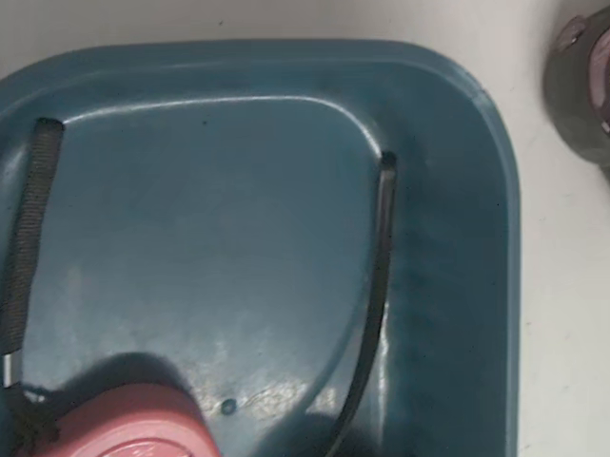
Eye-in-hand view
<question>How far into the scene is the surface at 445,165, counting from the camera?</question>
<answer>0.217 m</answer>
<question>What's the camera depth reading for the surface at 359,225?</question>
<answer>0.256 m</answer>
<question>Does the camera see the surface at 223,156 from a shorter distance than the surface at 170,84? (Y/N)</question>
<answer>N</answer>
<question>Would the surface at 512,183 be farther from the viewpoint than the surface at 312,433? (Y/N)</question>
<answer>N</answer>
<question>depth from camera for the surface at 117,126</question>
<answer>0.213 m</answer>
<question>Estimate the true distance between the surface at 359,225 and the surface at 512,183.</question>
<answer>0.073 m</answer>
